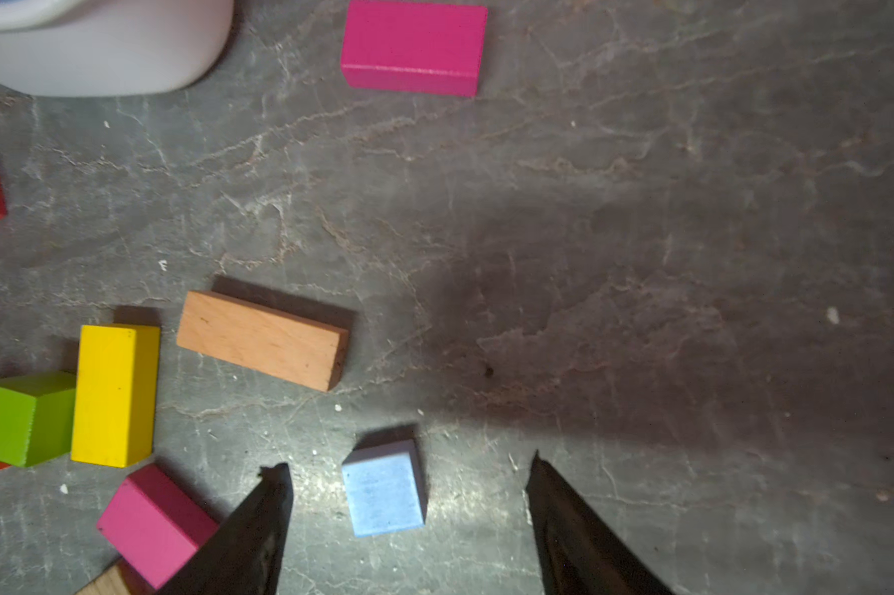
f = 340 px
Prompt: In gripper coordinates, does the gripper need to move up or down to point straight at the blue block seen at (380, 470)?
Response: Move the gripper down.

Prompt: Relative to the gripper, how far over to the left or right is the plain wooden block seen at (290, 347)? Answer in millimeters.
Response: Best guess: 51 mm left.

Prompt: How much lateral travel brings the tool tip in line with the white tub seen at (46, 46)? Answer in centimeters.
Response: My estimate is 13.8 cm left.

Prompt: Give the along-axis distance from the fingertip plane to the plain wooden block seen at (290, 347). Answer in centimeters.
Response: That'd be 5.8 cm.

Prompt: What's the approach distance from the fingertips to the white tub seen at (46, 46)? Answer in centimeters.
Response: It's 9.0 cm.

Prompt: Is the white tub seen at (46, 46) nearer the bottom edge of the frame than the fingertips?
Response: No.

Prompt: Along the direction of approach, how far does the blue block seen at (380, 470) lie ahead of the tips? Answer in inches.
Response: About 1.2 in.

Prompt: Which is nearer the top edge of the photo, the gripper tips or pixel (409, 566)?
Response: The gripper tips are closer to the top edge than pixel (409, 566).

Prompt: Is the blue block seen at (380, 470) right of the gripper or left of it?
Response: From what I can see, left.

